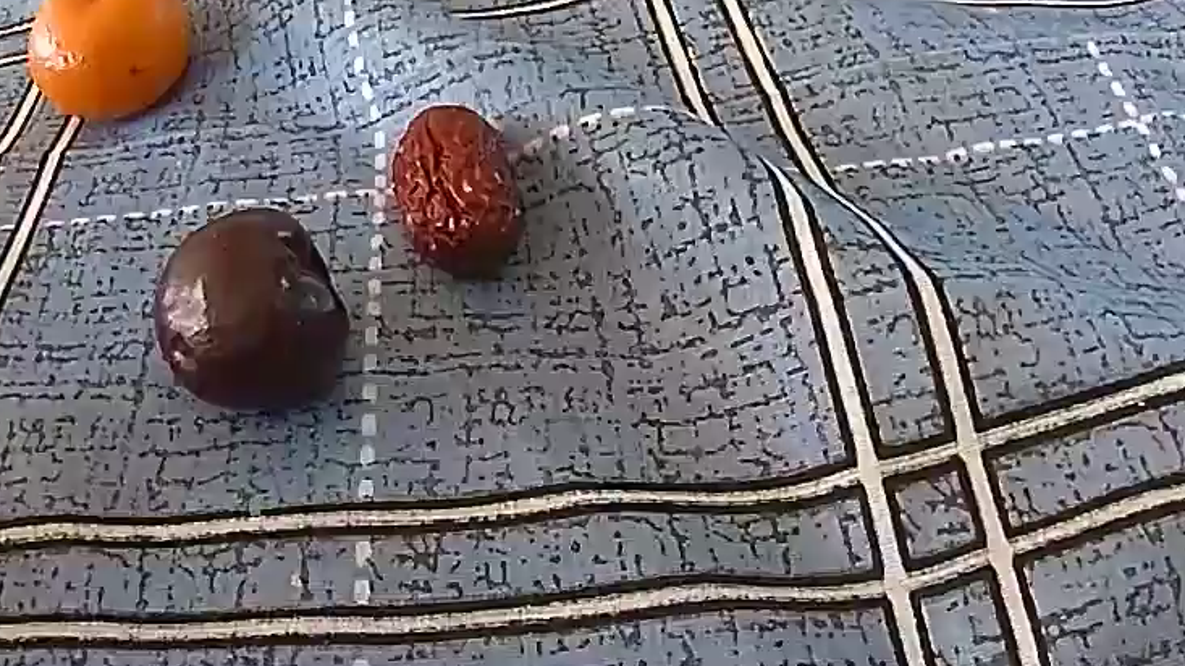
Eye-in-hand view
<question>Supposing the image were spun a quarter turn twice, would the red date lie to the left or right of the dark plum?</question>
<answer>left</answer>
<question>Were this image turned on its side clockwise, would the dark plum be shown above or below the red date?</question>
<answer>above</answer>
